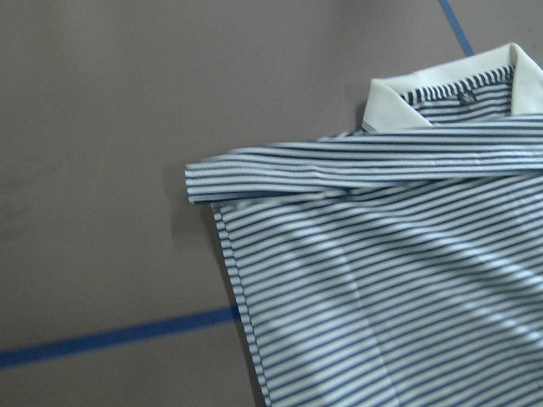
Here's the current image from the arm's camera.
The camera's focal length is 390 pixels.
[request] How much extra depth does point (501, 145) have over point (169, 275)?
[A] 45 mm
[B] 74 mm
[reply] B
[request] Does point (439, 54) appear closer to the camera than point (81, 119) in this picture?
[A] No
[B] Yes
[reply] A
[request] Give me the range from the camera to point (411, 358).
[A] 450 mm
[B] 244 mm
[reply] B
[request] distance from camera to point (141, 69)?
[A] 255 mm
[B] 98 mm
[C] 158 mm
[reply] A
[request] Depth estimate for point (107, 95), please.
[A] 128 mm
[B] 245 mm
[reply] B
